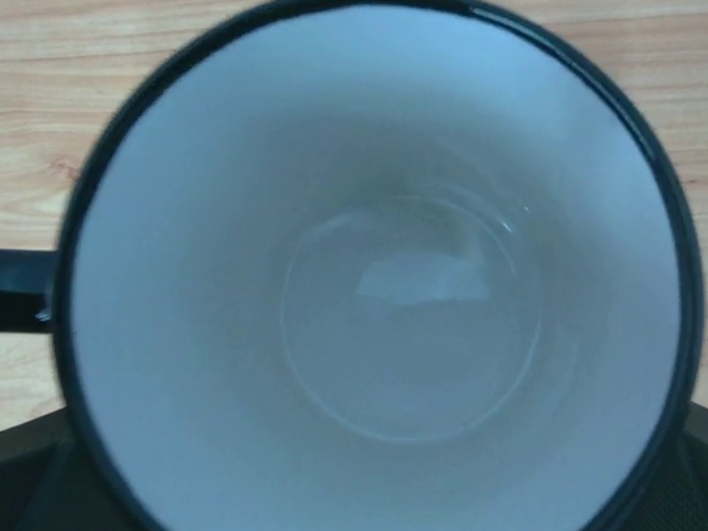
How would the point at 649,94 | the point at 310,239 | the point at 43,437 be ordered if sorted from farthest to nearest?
the point at 649,94, the point at 310,239, the point at 43,437

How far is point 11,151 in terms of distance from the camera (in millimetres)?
201

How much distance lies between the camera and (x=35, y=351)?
0.658 feet

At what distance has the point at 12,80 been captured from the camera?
20.1cm

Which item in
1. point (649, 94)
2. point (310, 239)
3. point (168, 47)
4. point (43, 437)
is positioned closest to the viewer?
point (43, 437)

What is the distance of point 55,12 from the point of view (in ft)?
0.648

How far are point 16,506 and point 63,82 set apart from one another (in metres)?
0.162

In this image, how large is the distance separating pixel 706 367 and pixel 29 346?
0.219 meters

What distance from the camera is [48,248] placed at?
20.3 centimetres

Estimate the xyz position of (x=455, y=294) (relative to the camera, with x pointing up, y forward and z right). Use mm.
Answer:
(-7, 137, 26)

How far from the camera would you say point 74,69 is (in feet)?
0.644

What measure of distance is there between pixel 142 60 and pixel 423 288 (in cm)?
12.3

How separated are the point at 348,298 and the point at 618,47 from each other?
11.1 cm

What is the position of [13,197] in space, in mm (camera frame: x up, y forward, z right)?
(23, 201, -113)

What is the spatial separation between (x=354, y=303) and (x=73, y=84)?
0.421ft

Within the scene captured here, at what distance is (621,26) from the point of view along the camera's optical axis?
0.527 ft

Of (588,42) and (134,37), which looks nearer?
(588,42)

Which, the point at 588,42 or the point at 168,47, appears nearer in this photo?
the point at 588,42

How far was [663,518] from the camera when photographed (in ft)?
0.268

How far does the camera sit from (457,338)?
135 millimetres

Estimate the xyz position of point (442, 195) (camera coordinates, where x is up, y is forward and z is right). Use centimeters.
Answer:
(1.6, 12.8, 2.1)
